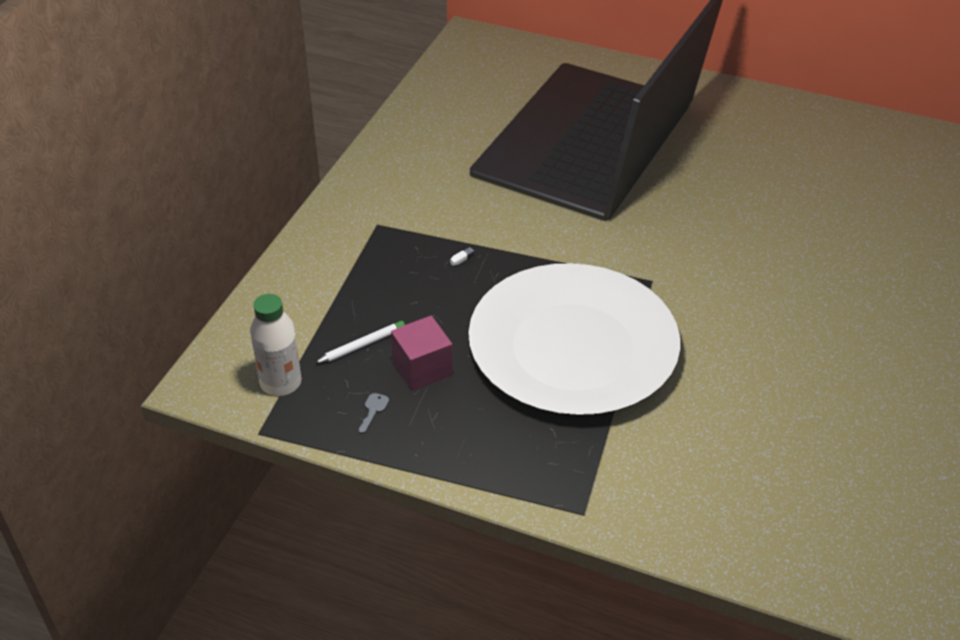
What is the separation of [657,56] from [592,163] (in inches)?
11.98

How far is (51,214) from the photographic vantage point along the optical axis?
1522 millimetres

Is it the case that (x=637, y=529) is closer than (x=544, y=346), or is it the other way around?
(x=637, y=529)

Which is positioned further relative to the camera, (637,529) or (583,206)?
(583,206)

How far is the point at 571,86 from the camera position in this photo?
5.630 ft

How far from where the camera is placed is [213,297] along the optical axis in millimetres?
1993

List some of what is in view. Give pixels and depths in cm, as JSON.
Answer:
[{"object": "laptop", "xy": [590, 127], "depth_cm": 164.2}, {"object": "pen", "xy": [359, 343], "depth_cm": 134.1}]

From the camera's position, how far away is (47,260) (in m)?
1.540

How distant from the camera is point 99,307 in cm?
168.1

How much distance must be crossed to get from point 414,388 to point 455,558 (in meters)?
1.039

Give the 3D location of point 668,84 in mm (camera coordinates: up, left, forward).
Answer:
(298, -238, 1484)

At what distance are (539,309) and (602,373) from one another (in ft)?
0.402

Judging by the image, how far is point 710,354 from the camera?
1349mm

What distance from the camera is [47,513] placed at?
169.7 cm

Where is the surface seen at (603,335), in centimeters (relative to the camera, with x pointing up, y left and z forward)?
(-1.8, -14.3, 136.1)

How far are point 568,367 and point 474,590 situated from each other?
3.307ft

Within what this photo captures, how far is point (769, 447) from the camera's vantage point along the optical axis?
1252 mm

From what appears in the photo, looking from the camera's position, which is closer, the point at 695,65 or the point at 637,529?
the point at 637,529
